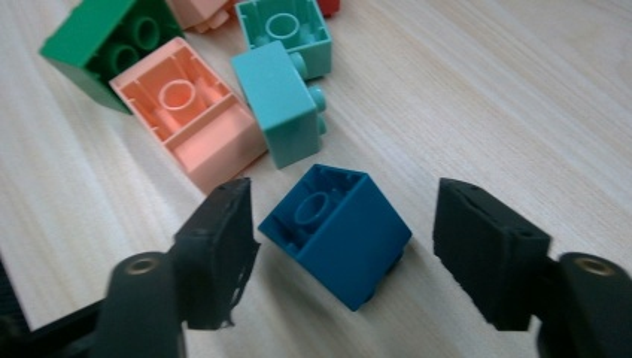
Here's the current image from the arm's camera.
From where the picture was taken, the point at (480, 41) is about 15 centimetres away.
The vector from the point at (453, 161) to the point at (219, 343) has a length of 11 centimetres.
The point at (453, 161) appears at a camera distance of 13 centimetres.
